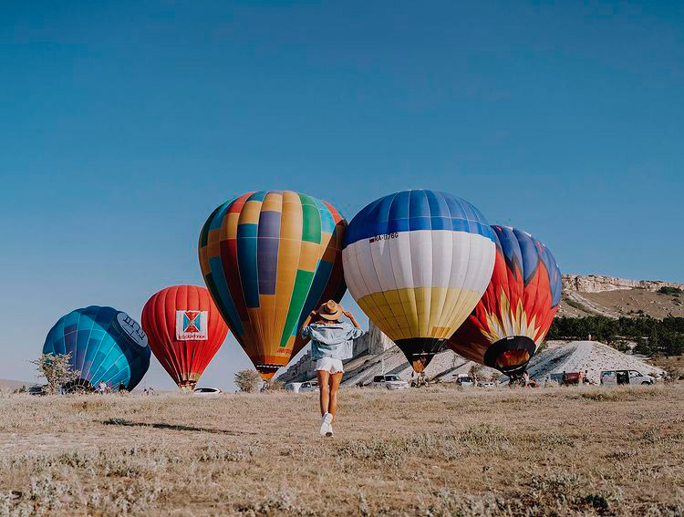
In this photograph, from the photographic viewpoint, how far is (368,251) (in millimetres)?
32844

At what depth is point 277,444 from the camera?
9086 millimetres

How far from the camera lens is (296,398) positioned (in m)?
22.9

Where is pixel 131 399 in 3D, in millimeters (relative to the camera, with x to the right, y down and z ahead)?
(-7147, 4806, 20875)

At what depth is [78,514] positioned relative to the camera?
5.00 m

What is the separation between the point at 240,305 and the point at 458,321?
12.2m

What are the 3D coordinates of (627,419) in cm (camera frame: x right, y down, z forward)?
(594, 336, 1280)

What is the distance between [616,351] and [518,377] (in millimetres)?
36142

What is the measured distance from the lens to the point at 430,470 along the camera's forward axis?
6.86 meters

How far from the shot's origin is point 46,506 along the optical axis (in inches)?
203

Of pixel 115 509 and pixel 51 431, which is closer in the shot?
pixel 115 509

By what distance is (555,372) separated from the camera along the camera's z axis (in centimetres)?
6112

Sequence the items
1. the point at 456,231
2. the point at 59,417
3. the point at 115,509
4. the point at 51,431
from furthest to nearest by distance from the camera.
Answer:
the point at 456,231
the point at 59,417
the point at 51,431
the point at 115,509

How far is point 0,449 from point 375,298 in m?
25.4

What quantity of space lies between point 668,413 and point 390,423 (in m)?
6.45

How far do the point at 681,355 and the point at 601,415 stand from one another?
76.0 m

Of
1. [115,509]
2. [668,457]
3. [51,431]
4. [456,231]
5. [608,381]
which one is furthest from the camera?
[608,381]

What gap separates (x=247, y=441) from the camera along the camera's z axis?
9.47 meters

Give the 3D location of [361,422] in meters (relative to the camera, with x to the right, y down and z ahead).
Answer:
(0.44, 3.67, 13.73)

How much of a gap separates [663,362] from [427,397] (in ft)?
207

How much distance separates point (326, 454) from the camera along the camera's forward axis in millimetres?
7871

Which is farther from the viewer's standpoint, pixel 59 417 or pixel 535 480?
pixel 59 417

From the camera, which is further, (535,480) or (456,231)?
(456,231)
